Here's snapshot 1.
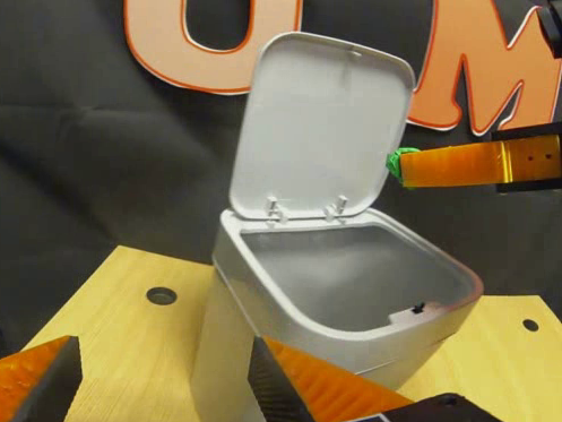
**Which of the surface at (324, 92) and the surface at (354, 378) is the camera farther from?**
Given the surface at (324, 92) and the surface at (354, 378), the farther one from the lens is the surface at (324, 92).

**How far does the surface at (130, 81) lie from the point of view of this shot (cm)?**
In camera coordinates, the surface at (130, 81) has a depth of 51.0 cm.

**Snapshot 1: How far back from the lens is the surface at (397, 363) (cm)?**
In camera coordinates, the surface at (397, 363) has a depth of 26.1 cm.

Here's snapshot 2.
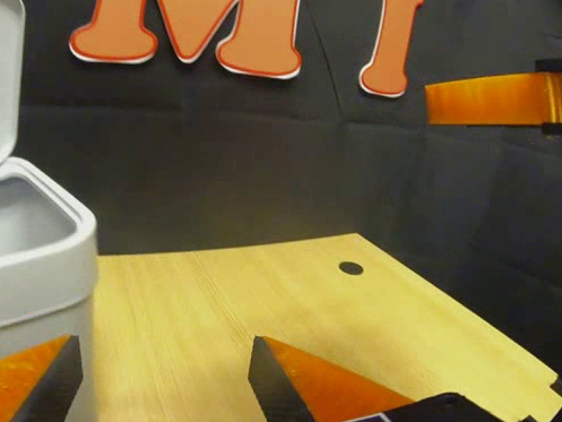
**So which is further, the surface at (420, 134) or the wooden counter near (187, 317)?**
Looking at the surface at (420, 134) and the wooden counter near (187, 317), the one further back is the surface at (420, 134).

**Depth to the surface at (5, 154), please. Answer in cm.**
The photo places the surface at (5, 154) at a depth of 27.5 cm.

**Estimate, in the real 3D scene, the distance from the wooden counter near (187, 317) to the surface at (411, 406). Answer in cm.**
The real-world distance between the wooden counter near (187, 317) and the surface at (411, 406) is approximately 46.9 cm.

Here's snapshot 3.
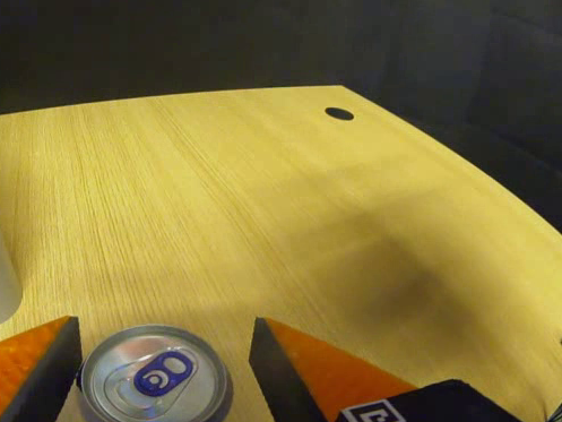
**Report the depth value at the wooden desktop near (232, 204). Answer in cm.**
The camera depth at the wooden desktop near (232, 204) is 37.6 cm.

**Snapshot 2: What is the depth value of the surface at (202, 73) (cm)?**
The distance from the camera to the surface at (202, 73) comes out to 48.7 cm.

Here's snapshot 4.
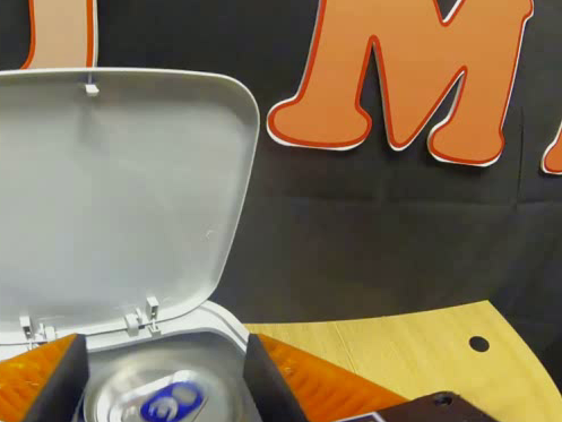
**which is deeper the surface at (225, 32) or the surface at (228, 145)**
Seen from the camera, of the surface at (225, 32) and the surface at (228, 145) the further one is the surface at (225, 32).

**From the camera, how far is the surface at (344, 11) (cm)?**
Seen from the camera, the surface at (344, 11) lies at a depth of 30.6 cm.

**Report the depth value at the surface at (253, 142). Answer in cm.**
The surface at (253, 142) lies at roughly 22.1 cm from the camera.

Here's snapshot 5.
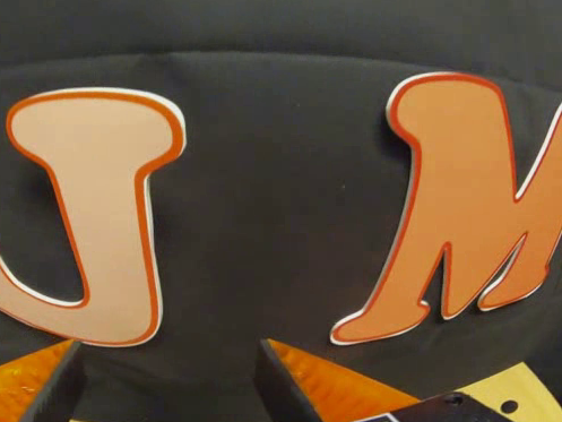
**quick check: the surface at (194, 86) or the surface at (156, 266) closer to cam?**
In this photo, of the surface at (194, 86) and the surface at (156, 266), the one closer to the camera is the surface at (194, 86).

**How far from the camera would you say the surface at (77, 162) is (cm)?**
The photo places the surface at (77, 162) at a depth of 22.1 cm.

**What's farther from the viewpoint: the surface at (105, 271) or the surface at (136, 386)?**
Out of the surface at (105, 271) and the surface at (136, 386), the one further from the camera is the surface at (136, 386).

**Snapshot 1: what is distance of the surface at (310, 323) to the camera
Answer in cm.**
The camera is separated from the surface at (310, 323) by 21.9 cm.

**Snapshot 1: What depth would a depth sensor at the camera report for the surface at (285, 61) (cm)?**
The z-distance from the camera to the surface at (285, 61) is 29.2 cm.

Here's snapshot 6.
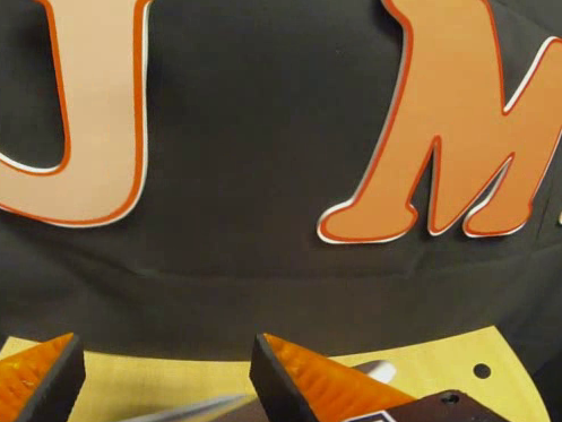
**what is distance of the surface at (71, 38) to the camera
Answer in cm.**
Measured from the camera, the surface at (71, 38) is 19.8 cm away.

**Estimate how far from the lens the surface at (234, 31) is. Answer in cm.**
Looking through the camera, the surface at (234, 31) is about 23.8 cm away.

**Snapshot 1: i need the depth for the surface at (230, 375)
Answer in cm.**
The distance between the lens and the surface at (230, 375) is 30.5 cm.

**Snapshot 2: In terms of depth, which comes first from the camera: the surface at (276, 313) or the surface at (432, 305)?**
Out of the surface at (276, 313) and the surface at (432, 305), closest to the camera is the surface at (276, 313).

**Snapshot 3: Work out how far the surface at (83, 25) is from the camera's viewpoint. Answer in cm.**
Measured from the camera, the surface at (83, 25) is 37.7 cm away.

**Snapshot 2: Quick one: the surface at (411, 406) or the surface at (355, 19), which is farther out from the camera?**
Between the surface at (355, 19) and the surface at (411, 406), the more distant from the lens is the surface at (355, 19).

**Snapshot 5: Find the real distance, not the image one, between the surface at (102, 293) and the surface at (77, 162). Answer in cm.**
The vector from the surface at (102, 293) to the surface at (77, 162) has a length of 14.6 cm.

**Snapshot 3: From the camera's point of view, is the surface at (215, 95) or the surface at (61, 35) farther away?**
Of the surface at (61, 35) and the surface at (215, 95), the more distant from the viewpoint is the surface at (215, 95).

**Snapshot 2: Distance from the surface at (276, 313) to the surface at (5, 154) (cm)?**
The surface at (5, 154) and the surface at (276, 313) are 46.2 cm apart.

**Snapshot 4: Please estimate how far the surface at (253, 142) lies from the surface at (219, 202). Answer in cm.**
The surface at (253, 142) and the surface at (219, 202) are 4.9 cm apart.

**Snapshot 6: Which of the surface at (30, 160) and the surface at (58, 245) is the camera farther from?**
Of the two, the surface at (30, 160) and the surface at (58, 245), the farther is the surface at (58, 245).

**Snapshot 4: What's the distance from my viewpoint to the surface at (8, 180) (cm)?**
The camera depth at the surface at (8, 180) is 13.7 cm.

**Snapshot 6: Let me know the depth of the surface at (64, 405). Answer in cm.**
The z-distance from the camera to the surface at (64, 405) is 9.8 cm.

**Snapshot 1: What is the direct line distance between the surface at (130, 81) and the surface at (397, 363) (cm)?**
In the real scene, the surface at (130, 81) and the surface at (397, 363) are separated by 56.2 cm, point to point.

